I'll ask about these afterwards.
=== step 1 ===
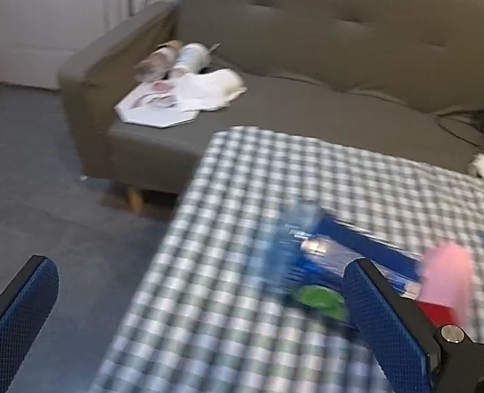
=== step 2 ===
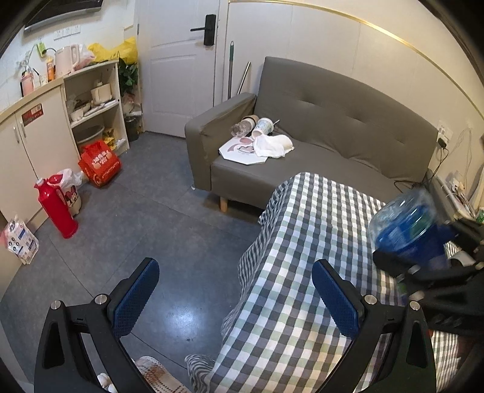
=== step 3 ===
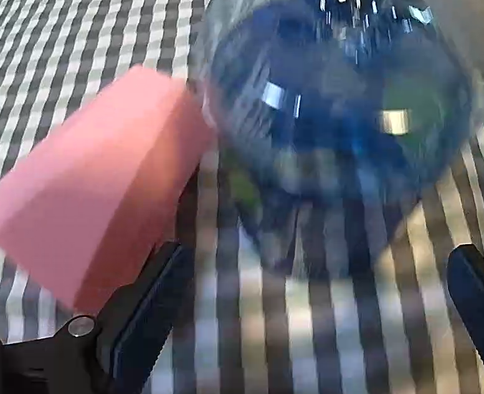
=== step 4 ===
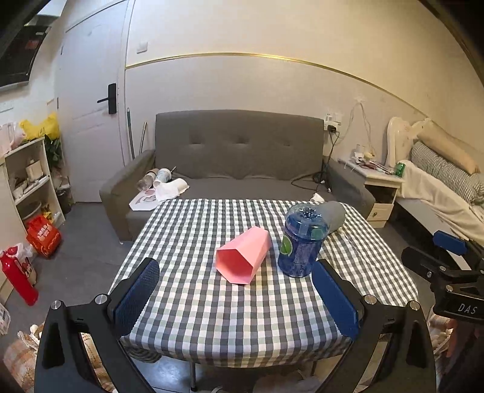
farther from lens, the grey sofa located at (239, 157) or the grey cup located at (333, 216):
the grey sofa
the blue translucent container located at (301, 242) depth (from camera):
24.6 cm
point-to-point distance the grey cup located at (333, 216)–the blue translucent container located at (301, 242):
15.6 cm
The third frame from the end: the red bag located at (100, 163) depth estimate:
94.2 cm
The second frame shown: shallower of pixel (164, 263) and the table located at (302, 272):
the table located at (302, 272)
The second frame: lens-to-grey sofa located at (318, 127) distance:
87.8 cm
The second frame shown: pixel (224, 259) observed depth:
75.9 cm
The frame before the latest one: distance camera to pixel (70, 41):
23.7 cm
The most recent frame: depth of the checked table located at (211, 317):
22.0 cm
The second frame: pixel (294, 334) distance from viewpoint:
14.2 cm
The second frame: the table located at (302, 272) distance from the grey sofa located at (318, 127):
93.3 cm
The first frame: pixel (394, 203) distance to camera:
36.0 cm
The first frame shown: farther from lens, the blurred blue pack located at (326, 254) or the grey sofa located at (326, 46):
the grey sofa
